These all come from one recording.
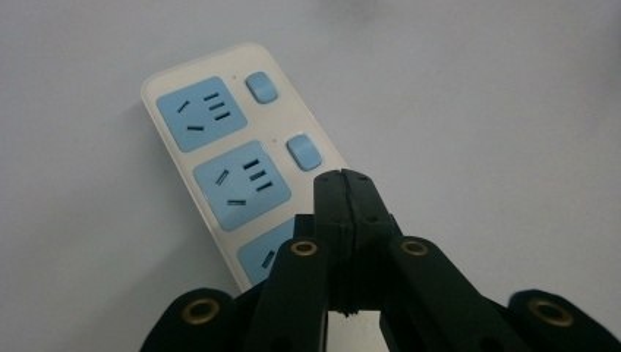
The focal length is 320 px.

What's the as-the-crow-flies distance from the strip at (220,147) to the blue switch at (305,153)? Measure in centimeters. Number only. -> 4.0
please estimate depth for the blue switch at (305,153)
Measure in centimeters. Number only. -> 15.4
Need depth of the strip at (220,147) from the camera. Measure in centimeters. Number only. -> 14.9
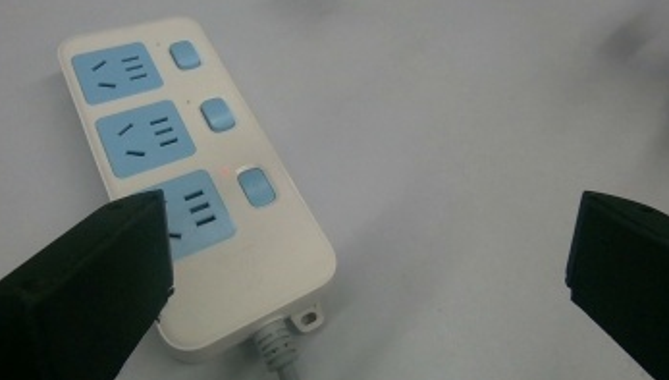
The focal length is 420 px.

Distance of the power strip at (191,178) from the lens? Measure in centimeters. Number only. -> 17.5
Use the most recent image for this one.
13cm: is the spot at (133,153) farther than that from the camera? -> yes
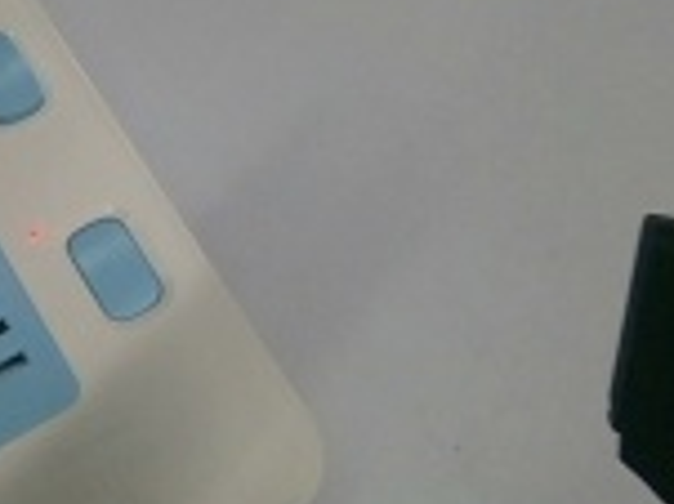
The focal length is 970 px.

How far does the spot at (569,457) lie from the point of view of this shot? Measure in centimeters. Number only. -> 21.6
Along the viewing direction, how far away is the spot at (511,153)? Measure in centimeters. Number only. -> 23.9
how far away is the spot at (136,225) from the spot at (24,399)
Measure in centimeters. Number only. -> 3.7
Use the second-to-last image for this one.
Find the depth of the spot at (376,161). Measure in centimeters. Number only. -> 23.5
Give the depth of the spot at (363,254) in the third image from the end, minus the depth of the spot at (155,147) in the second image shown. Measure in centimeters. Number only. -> -10.0
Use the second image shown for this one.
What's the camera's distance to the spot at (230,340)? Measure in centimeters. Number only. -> 15.4
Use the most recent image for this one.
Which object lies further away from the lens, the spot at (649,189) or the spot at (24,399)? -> spot at (649,189)
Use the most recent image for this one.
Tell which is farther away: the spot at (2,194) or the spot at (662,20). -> spot at (662,20)
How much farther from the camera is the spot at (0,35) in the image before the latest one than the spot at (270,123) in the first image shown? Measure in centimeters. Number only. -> 7.2
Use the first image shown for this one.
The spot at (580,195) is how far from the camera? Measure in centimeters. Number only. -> 20.4
